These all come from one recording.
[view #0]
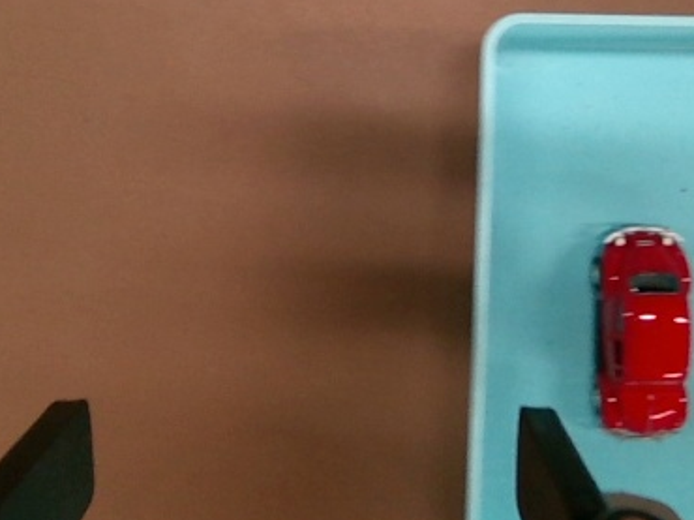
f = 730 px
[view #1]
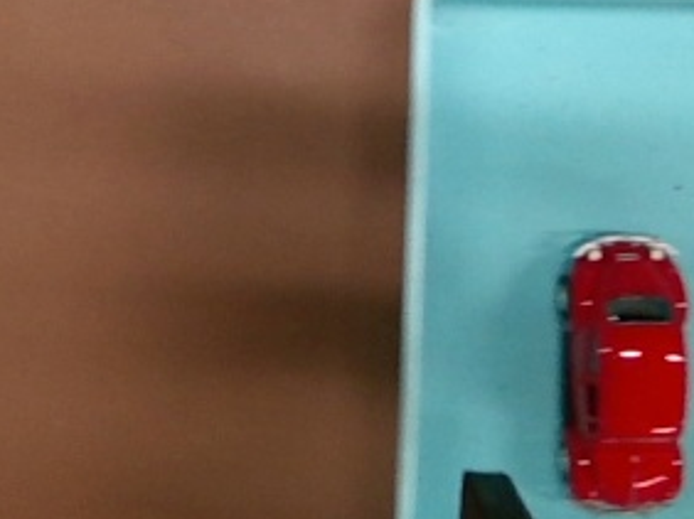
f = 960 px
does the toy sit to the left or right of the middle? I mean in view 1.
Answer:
right
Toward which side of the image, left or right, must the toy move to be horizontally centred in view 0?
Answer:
left
